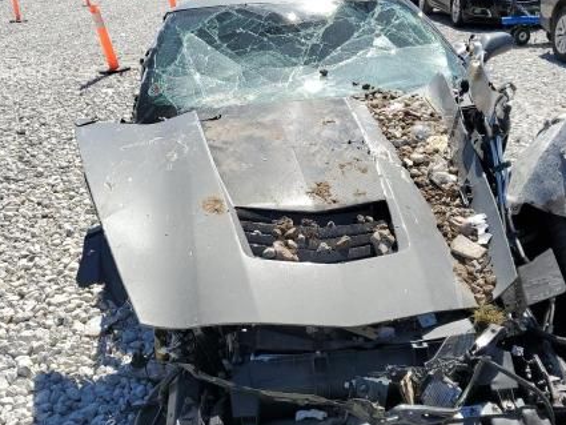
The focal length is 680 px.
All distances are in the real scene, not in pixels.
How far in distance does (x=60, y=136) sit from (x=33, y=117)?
939 millimetres

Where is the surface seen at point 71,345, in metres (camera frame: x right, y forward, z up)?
(-1.10, 3.54, -0.69)

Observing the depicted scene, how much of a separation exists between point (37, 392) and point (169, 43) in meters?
2.14

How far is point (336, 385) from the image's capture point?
7.05 ft

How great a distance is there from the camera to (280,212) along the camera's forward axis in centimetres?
260

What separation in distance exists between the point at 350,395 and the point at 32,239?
10.9 feet

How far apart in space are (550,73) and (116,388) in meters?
7.51

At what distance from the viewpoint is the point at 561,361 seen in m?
2.29

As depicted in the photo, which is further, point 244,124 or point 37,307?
point 37,307

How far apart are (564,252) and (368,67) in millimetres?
1620

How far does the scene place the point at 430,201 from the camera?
8.90 feet

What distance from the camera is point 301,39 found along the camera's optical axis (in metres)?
3.96

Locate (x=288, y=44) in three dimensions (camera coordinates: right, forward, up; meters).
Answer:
(0.03, 3.94, 0.97)

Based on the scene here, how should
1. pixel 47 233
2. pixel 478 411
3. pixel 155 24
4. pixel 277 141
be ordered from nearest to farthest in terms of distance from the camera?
pixel 478 411 → pixel 277 141 → pixel 47 233 → pixel 155 24

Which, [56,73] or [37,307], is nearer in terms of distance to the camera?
[37,307]

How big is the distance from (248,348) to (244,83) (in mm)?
1852

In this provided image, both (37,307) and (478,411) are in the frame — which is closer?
(478,411)

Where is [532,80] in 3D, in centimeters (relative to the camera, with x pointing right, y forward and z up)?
(312, 844, 165)

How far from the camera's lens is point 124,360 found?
11.1ft

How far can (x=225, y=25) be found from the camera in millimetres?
4132

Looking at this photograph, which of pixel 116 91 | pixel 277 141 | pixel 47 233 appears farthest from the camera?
pixel 116 91

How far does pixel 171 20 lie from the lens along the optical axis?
4.29m

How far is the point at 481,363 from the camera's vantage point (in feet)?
6.80
